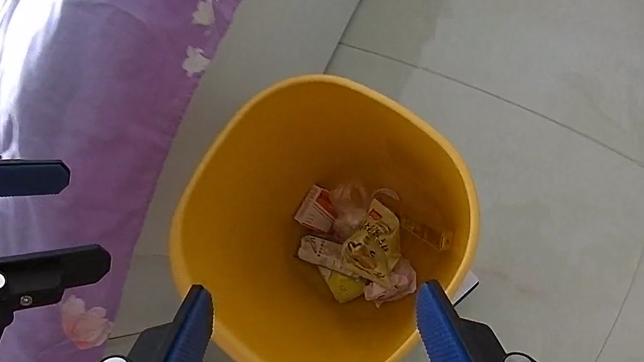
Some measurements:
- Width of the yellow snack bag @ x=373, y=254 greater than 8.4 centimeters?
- No
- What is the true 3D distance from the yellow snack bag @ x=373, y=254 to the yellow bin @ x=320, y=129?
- 15.1 centimeters
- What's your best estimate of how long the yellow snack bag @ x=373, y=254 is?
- 8.2 centimeters
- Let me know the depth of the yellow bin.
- 36.7 centimeters
